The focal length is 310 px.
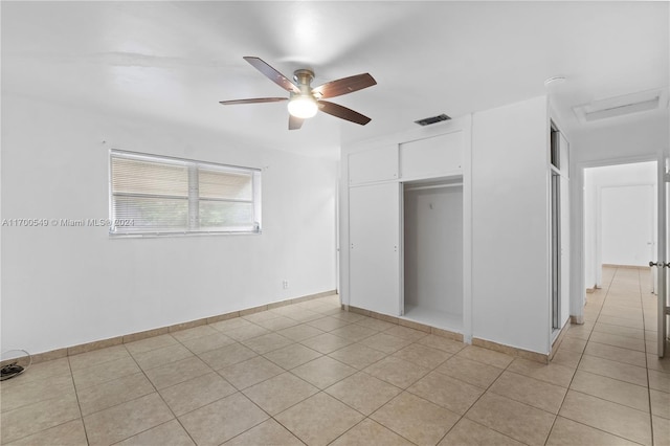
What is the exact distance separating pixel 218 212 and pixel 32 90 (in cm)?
229

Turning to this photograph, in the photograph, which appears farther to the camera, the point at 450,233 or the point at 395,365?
the point at 450,233

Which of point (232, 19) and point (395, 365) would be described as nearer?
point (232, 19)

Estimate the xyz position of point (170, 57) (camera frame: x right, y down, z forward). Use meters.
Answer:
(-1.24, -1.25, 2.31)

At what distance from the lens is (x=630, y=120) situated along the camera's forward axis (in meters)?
3.71

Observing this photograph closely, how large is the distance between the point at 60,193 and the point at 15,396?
1.92 m

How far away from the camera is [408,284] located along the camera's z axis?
498 centimetres

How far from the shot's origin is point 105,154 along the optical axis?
3.55m

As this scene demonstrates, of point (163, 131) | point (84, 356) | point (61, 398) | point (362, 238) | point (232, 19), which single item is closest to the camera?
point (232, 19)

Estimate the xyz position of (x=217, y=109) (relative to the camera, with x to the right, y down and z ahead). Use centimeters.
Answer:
(-130, -125, 339)

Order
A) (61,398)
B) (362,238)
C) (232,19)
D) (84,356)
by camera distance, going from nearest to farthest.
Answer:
1. (232,19)
2. (61,398)
3. (84,356)
4. (362,238)

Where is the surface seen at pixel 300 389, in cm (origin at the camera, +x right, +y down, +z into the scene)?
(-29, 140, 258)

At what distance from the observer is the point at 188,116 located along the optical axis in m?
3.62

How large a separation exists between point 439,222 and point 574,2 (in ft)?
10.1

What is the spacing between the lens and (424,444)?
194 cm

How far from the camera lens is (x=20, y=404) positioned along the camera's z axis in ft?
7.89

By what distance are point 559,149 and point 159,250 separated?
5.08 meters

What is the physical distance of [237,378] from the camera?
2795mm

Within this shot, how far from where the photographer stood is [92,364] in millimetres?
3086

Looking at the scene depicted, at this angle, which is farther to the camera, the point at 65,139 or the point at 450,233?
the point at 450,233

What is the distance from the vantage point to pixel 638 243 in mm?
8367

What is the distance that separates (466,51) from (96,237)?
4112 mm

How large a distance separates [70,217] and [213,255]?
1652 mm
